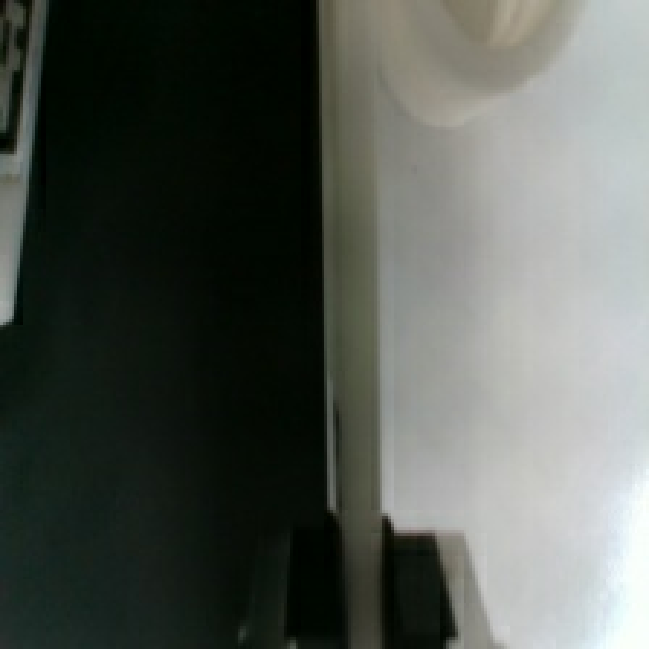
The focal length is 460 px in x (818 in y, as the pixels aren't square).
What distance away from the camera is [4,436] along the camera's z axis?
0.400 ft

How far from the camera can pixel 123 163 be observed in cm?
11.4

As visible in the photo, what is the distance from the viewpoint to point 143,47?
112mm

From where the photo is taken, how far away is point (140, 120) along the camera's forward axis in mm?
114

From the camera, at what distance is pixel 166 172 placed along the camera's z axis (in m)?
0.117

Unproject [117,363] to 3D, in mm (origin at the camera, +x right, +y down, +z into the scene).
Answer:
(-61, 7, 131)

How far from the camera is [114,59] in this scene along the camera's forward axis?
0.111 meters

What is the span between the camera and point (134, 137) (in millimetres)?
114

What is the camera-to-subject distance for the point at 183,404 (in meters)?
0.135

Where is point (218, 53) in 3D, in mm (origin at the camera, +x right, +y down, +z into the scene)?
(-27, -37, 114)

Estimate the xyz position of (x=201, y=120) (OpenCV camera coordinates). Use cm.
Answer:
(-3.2, -2.8, 11.5)

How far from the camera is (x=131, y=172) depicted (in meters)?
0.115
